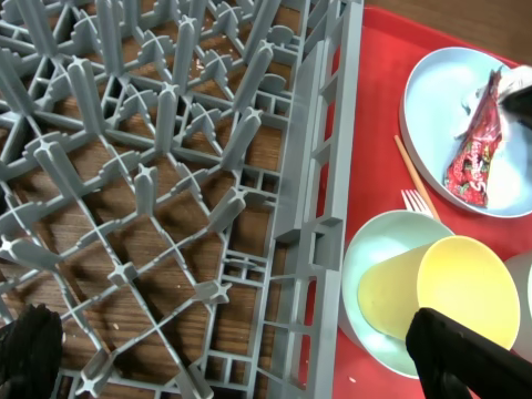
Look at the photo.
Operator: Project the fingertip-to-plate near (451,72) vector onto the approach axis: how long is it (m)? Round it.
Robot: 0.33 m
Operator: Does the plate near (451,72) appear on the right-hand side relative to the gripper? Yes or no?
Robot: yes
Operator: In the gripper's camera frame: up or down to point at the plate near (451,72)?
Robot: up
